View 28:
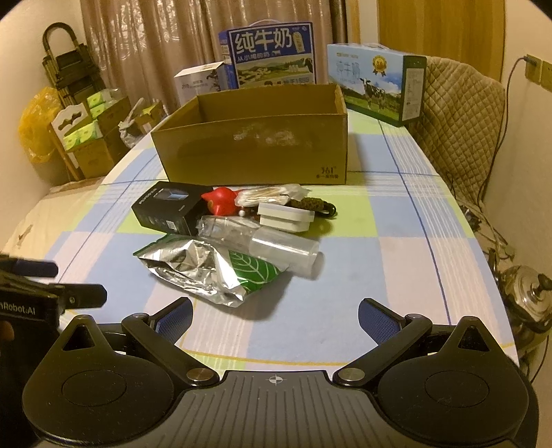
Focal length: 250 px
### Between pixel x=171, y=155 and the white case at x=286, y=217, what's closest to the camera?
the white case at x=286, y=217

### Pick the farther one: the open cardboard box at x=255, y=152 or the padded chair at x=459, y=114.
the padded chair

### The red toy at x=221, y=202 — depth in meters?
0.351 metres

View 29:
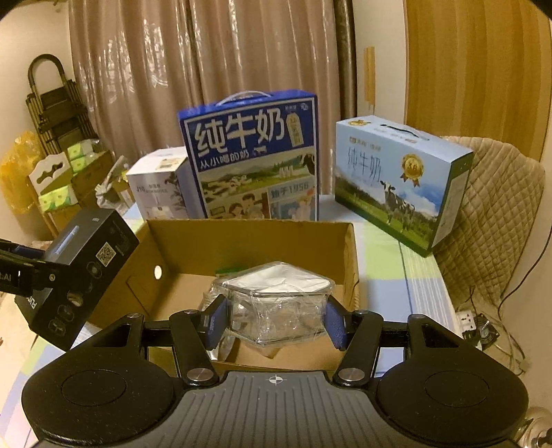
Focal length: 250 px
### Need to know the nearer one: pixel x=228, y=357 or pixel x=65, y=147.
pixel x=228, y=357

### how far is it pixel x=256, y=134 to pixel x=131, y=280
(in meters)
0.307 metres

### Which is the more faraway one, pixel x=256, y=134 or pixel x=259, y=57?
pixel x=259, y=57

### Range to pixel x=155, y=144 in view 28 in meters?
0.403 metres

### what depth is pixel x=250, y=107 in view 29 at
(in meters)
0.360 metres

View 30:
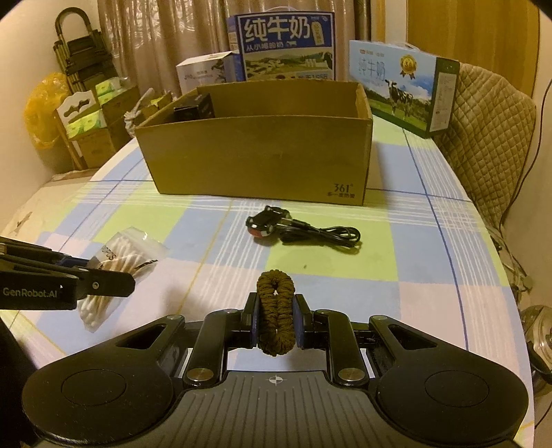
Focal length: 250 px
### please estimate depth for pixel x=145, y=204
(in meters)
0.402 metres

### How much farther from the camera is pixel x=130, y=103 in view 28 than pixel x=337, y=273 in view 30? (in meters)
1.292 metres

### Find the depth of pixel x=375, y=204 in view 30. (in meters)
0.348 metres

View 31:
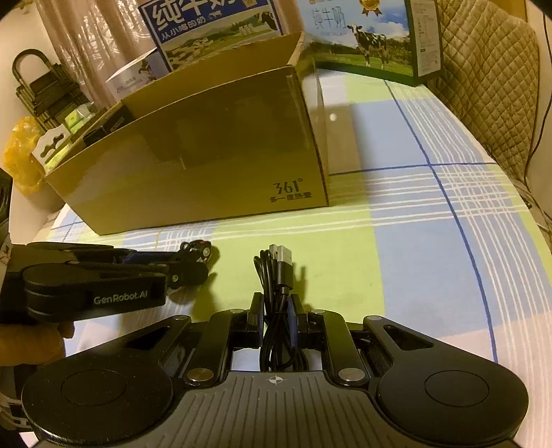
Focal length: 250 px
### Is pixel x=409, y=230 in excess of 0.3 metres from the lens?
no

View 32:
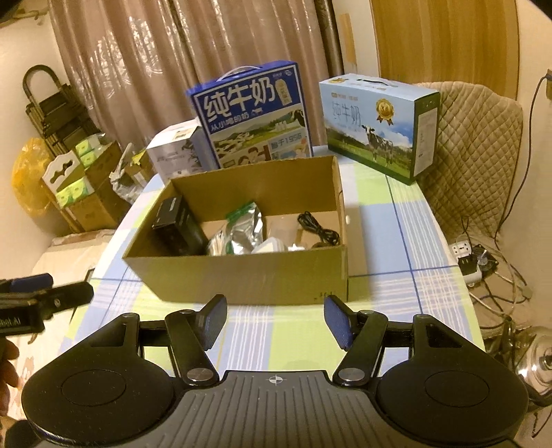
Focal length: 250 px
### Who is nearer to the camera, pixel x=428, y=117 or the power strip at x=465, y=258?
pixel x=428, y=117

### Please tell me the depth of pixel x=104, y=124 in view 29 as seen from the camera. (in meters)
1.447 metres

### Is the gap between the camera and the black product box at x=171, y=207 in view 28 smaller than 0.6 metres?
yes

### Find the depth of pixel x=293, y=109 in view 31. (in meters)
0.157 metres

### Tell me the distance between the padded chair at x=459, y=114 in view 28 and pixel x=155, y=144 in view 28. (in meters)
0.919 metres

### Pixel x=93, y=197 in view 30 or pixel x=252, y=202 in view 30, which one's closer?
pixel x=252, y=202 in view 30

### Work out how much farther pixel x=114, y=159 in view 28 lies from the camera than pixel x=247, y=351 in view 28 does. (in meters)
0.913 metres

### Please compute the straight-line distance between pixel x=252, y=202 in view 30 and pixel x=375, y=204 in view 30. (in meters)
0.176 metres

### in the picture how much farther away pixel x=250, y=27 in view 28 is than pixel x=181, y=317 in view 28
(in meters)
0.346 metres

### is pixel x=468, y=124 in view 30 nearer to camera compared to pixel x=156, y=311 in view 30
no

